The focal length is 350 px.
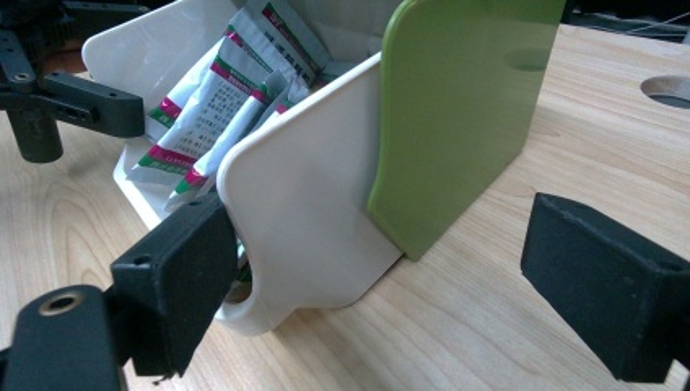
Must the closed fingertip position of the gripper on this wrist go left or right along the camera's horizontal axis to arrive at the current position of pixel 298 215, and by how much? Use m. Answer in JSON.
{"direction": "left", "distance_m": 0.022}

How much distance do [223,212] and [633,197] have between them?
8.76 inches

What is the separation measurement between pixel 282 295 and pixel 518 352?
10.4cm

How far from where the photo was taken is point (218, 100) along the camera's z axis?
172mm

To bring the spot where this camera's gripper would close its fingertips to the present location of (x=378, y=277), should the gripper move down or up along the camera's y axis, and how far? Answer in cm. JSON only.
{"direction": "down", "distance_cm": 3.2}

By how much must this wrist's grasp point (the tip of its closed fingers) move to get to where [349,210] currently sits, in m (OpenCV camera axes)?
(-0.007, -0.003, 0.007)

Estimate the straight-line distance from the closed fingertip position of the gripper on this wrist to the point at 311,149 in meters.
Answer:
0.034

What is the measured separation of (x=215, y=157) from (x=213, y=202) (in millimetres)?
82

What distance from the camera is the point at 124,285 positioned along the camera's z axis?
62 millimetres

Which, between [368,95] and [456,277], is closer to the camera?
[368,95]

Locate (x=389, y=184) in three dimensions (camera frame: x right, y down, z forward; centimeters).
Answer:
(1.7, -0.4, 12.8)

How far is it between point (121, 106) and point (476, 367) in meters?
0.194

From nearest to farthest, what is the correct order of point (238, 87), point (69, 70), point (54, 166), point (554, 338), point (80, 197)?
1. point (554, 338)
2. point (238, 87)
3. point (69, 70)
4. point (80, 197)
5. point (54, 166)

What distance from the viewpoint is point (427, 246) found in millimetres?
185

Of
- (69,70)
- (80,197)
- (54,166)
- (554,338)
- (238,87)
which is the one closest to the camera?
(554,338)

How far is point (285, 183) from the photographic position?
91 millimetres

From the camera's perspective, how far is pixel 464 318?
16.1 centimetres

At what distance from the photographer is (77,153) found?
0.305 m

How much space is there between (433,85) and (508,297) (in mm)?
107

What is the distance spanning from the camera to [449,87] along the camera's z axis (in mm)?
127

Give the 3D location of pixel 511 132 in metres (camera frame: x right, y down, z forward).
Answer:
(0.096, -0.036, 0.202)

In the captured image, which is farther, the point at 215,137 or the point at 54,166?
the point at 54,166

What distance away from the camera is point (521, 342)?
0.493 ft

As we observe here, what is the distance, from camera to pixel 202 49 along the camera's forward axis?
0.606 ft

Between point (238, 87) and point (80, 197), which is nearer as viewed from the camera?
point (238, 87)

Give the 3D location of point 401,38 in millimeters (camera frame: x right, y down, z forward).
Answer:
(16, -43, 96)

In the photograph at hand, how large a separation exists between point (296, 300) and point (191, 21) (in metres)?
0.148
